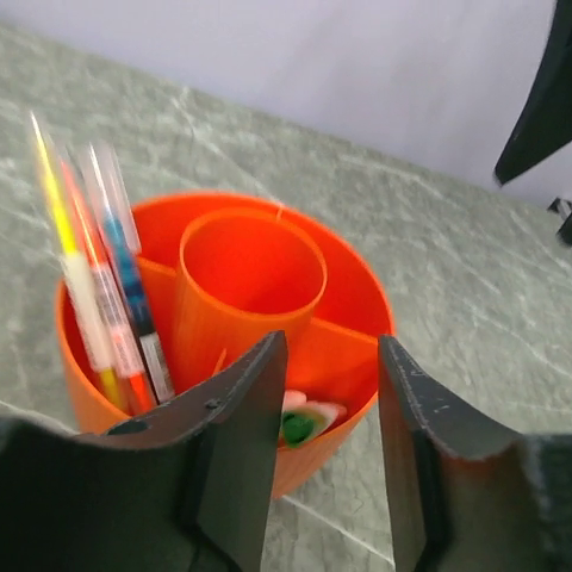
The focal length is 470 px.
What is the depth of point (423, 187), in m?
0.54
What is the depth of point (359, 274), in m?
0.26
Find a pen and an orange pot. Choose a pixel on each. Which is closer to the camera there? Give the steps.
Pen: pixel (78, 274), depth ~ 18.3 cm
Orange pot: pixel (215, 253), depth ~ 21.8 cm
Compare the depths: 18.3 < 21.8
Closer: pen
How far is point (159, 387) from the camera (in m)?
0.20
